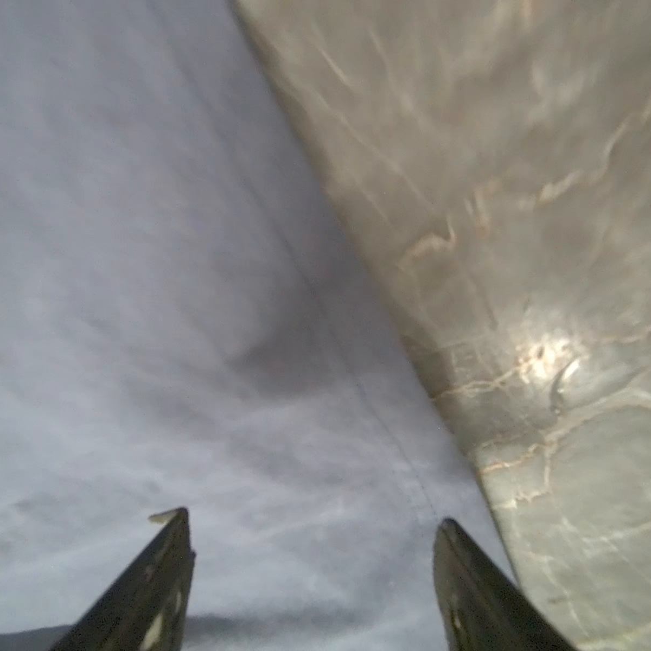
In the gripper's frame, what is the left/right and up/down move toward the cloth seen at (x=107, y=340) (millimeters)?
Shift 71mm left and 26mm up.

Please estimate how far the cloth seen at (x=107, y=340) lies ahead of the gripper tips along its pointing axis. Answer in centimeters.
Roughly 5.1cm.

